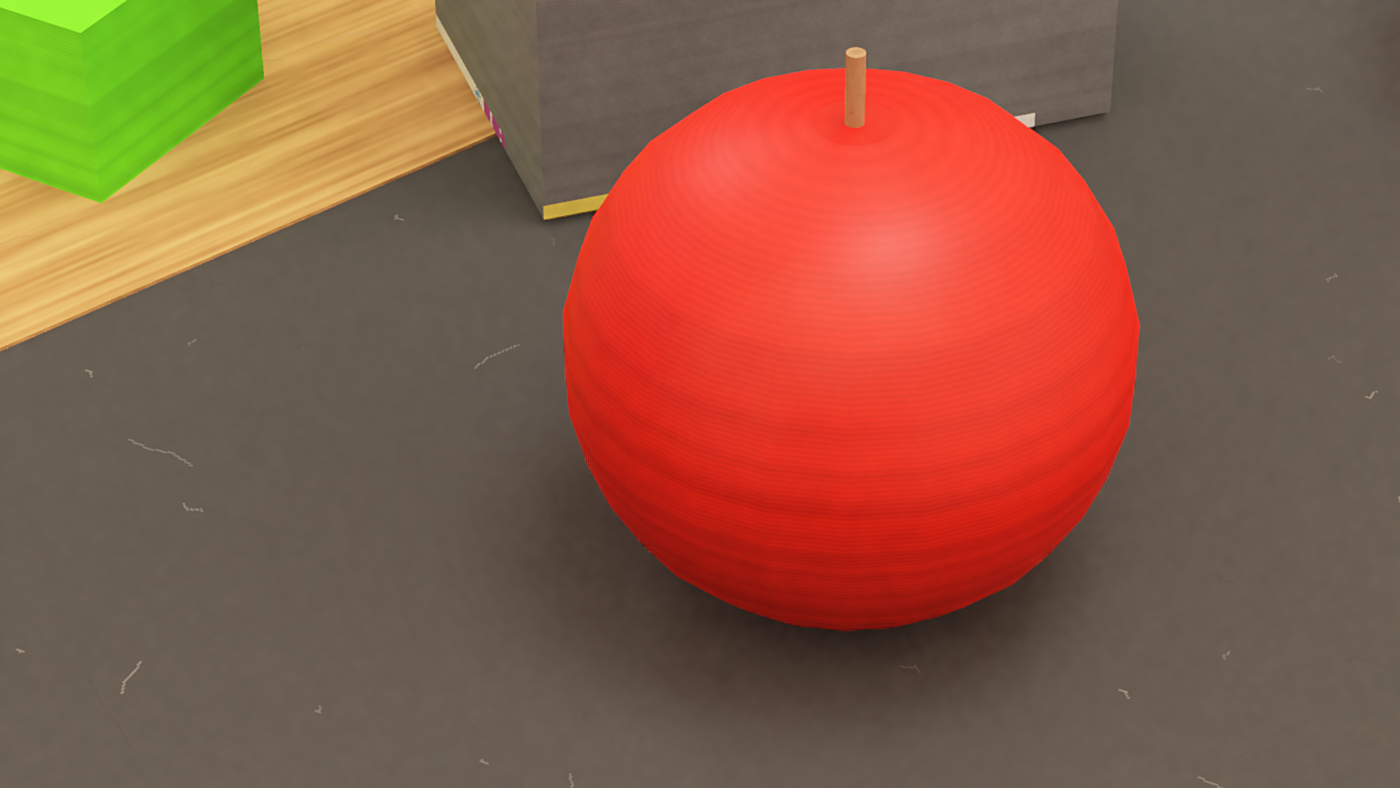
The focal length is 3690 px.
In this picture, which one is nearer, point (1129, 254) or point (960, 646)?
point (960, 646)

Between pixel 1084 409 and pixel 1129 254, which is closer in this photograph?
pixel 1084 409

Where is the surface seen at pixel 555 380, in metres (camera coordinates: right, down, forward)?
(-0.021, -0.002, 0.536)

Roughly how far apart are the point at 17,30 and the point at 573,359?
13.6cm

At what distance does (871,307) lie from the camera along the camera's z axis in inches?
17.55

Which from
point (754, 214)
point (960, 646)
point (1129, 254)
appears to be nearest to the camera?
point (754, 214)

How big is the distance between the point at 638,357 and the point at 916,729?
0.202 feet

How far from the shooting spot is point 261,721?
476 mm

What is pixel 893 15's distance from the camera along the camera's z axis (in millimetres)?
567

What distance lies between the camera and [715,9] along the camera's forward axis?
55.6cm

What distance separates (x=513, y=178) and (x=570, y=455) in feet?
0.240

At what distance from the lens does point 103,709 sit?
0.478m

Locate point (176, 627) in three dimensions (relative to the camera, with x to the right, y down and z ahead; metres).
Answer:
(-0.070, 0.031, 0.491)

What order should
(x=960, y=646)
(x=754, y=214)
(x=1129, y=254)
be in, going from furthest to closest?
1. (x=1129, y=254)
2. (x=960, y=646)
3. (x=754, y=214)

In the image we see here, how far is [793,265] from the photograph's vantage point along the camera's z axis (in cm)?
44.8

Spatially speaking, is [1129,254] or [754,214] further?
[1129,254]

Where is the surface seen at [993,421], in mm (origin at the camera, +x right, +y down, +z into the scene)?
(36, 3, 450)

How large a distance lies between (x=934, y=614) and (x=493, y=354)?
98 millimetres

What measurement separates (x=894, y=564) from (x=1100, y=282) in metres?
0.044

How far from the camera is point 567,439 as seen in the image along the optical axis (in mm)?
524

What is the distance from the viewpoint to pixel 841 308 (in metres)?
0.446

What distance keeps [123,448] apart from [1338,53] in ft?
0.707

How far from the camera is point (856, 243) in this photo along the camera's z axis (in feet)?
1.471
